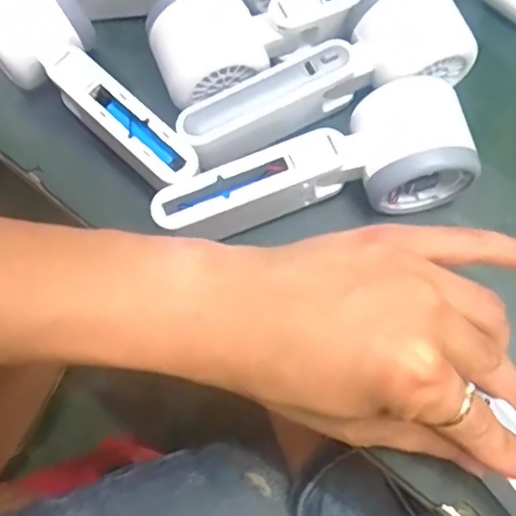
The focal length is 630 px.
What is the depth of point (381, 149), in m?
0.307
